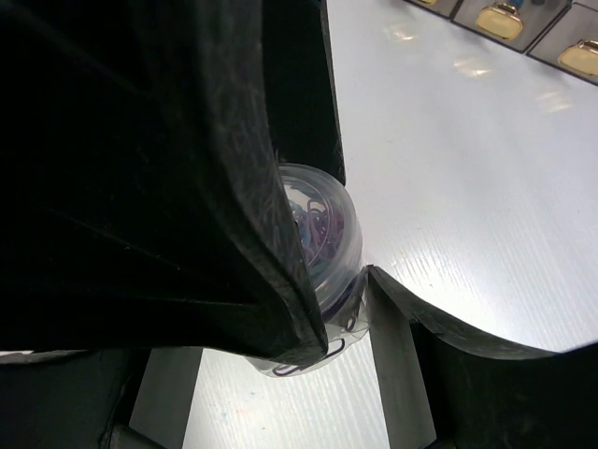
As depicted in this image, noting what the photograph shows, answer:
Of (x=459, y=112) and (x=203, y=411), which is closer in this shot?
(x=203, y=411)

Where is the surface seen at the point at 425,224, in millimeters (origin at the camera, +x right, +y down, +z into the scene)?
(111, -2, 328)

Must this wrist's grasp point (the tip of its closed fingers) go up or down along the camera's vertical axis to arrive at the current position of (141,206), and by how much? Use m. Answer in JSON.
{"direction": "up", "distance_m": 0.022}

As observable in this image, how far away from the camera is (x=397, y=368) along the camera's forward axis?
3.94 inches

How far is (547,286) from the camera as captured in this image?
0.317 meters

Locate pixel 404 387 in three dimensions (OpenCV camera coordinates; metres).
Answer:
(0.026, 0.041, 0.094)

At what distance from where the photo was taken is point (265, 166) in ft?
0.146

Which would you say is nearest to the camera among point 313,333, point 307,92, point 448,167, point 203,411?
point 313,333

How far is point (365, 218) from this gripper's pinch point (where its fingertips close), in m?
0.193

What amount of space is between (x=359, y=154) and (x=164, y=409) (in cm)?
28.3

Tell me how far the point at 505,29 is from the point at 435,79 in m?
0.068

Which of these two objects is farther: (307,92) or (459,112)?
(459,112)

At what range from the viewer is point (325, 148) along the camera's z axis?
12.3 cm

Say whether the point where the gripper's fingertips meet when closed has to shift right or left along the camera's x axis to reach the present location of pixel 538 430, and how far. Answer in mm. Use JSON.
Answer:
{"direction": "right", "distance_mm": 35}

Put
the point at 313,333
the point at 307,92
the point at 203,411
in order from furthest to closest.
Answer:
1. the point at 203,411
2. the point at 307,92
3. the point at 313,333

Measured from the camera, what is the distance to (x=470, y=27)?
353 millimetres

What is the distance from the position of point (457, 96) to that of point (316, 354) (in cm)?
33.4

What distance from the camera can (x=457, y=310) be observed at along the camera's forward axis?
315 mm

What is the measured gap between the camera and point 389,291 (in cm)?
11.2

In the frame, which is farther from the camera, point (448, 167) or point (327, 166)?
point (448, 167)

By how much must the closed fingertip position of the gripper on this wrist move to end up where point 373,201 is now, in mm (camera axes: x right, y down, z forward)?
(70, -43, 183)

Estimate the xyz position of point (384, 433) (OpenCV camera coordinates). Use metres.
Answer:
(0.068, 0.169, 0.300)

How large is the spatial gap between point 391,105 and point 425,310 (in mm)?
291

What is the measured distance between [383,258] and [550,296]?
14.7cm

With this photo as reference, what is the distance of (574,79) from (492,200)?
0.147 metres

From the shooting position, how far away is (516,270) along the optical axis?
320 millimetres

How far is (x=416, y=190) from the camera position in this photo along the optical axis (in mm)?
333
